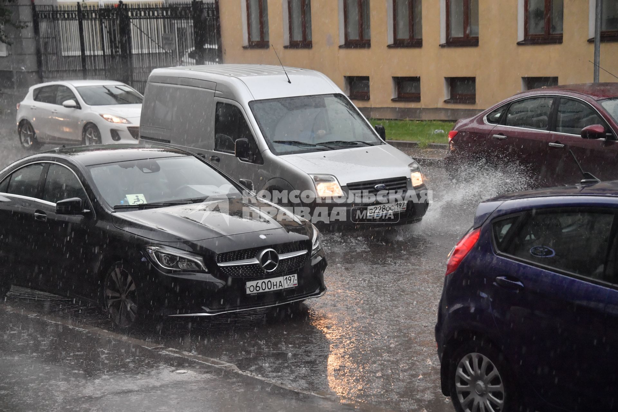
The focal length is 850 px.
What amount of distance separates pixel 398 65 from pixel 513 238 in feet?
63.8

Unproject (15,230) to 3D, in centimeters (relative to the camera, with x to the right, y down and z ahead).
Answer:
(-276, 23, 798)

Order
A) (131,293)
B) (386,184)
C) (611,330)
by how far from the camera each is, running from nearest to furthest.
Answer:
(611,330)
(131,293)
(386,184)

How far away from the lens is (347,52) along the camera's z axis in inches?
986

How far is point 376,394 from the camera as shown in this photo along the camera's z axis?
5.48m

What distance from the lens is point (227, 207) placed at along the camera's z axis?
7523 millimetres

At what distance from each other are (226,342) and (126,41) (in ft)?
82.0

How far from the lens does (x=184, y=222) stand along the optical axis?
696 centimetres

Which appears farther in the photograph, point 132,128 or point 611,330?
point 132,128

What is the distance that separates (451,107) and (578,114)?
1238 centimetres

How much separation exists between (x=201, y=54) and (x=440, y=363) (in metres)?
25.8

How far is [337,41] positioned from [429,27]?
3554 millimetres

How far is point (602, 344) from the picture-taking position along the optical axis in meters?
4.00

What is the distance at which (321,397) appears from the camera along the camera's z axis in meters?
5.11

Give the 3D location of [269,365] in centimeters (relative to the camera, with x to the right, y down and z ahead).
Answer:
(-29, 115, 609)

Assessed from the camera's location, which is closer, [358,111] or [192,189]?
[192,189]

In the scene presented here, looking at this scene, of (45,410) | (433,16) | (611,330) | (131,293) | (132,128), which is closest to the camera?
(611,330)

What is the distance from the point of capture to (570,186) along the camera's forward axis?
15.7 ft

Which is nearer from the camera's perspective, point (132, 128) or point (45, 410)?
point (45, 410)

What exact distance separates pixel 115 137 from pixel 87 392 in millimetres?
13630

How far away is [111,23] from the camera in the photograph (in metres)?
30.2

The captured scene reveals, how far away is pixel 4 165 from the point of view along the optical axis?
18.6m

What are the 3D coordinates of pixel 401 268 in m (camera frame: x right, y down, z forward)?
(0.96, 0.65, 8.73)
